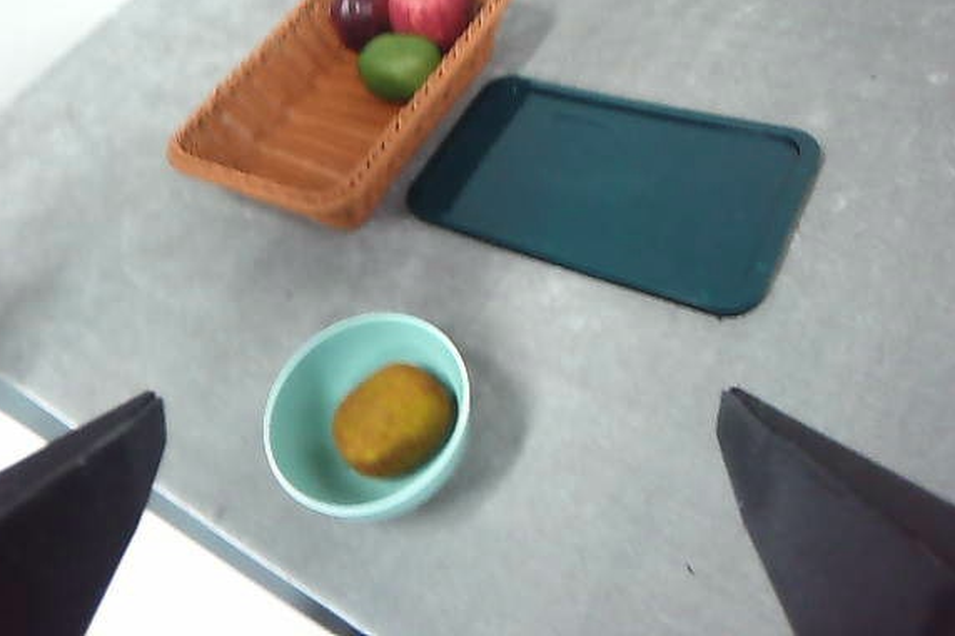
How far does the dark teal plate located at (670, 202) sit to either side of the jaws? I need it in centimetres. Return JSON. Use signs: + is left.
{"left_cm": -15.9}
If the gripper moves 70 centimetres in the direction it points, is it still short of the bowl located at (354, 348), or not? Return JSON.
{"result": false}
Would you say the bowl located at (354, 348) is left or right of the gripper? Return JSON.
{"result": "left"}
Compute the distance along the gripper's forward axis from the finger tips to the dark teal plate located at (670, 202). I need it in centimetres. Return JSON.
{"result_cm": 39.0}
